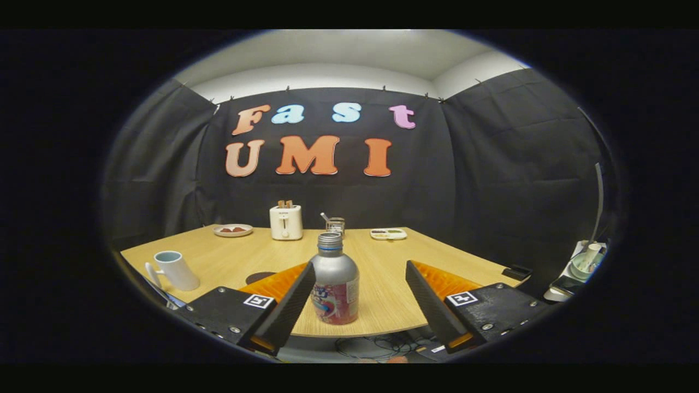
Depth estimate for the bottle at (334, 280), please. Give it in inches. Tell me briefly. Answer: Somewhere near 9.0 inches.
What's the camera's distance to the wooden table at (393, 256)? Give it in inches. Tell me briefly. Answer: 26.3 inches.
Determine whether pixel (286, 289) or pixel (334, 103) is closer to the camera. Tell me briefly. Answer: Looks like pixel (286, 289).
